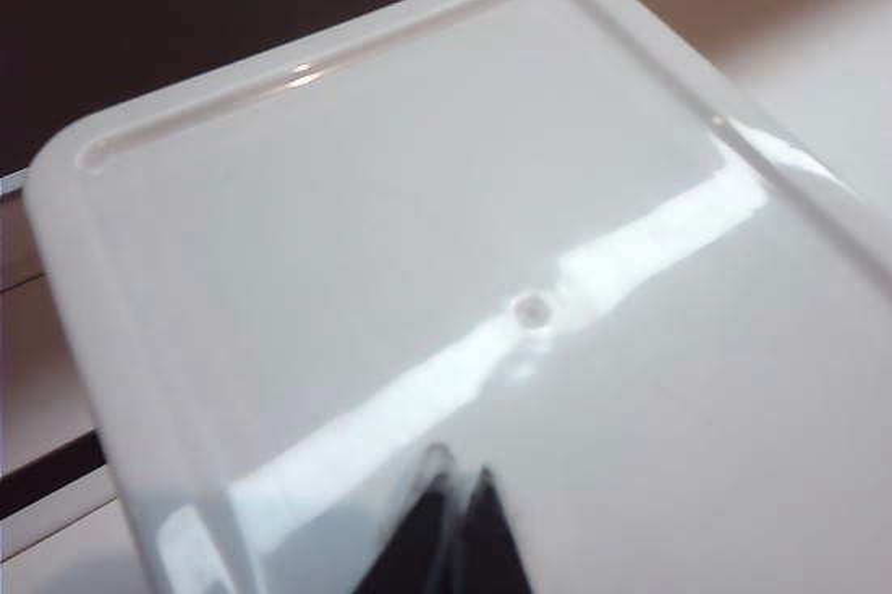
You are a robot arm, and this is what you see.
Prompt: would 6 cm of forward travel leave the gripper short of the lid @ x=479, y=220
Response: No

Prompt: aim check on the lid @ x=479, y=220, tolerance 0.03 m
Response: Yes

